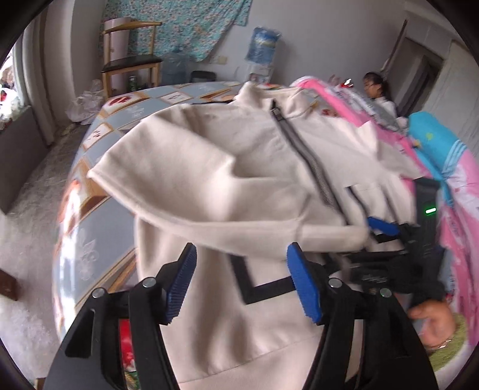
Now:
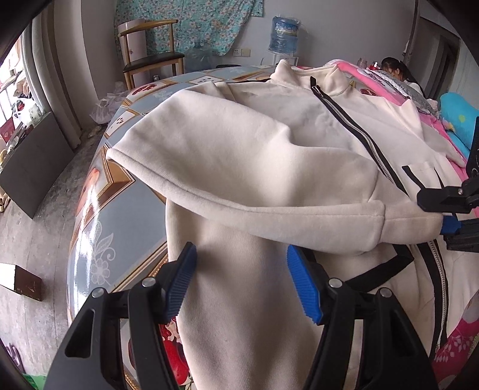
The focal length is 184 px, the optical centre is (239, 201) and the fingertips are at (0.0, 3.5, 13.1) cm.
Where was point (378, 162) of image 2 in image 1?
[320, 184]
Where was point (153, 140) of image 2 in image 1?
[126, 166]
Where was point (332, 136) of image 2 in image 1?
[278, 161]
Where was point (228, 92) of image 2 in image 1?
[192, 115]
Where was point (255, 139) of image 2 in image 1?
[205, 169]
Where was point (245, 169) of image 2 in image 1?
[195, 192]
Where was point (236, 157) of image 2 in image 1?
[189, 183]
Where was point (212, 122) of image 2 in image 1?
[173, 152]
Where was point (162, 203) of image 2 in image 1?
[132, 217]
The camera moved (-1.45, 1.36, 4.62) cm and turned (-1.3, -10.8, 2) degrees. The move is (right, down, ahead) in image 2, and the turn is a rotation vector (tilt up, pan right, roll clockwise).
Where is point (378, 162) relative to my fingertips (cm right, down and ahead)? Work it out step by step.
Match in image 1: (320, 184)
Lens distortion: too large to triangulate
Estimated depth ≈ 18.2 cm
Right of the camera ≈ 17.9 cm
Down from the camera ≈ -5.0 cm
Offset = (right, down, depth) − fingertips = (17.9, -5.0, 18.2) − (0.0, 3.5, 13.1) = (17.9, -8.5, 5.1) cm
Between the fingers? no
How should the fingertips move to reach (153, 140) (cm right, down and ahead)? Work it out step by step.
Match in image 1: (126, 166)
Lens distortion: significant, but it mostly cancels in the depth
Without the rotation = (126, 166) rotated by (1.3, 10.8, -2) degrees = (168, 168)
Parallax in y = 168 − 140 = 28 px
Pixels from centre = 168 − 201 = -33 px
Depth = (focal length × move down − pixels from centre × move ahead) / parallax = (184 × 1.36 − (-33) × 4.62) / 28 = (250.24 − (-152.46)) / 28 = 402.7 / 28 = 14.4 cm
Right of the camera ≈ -7.6 cm
Down from the camera ≈ -5.4 cm
Offset = (right, down, depth) − fingertips = (-7.6, -5.4, 14.4) − (0.0, 3.5, 13.1) = (-7.6, -8.9, 1.3) cm
Between the fingers? no
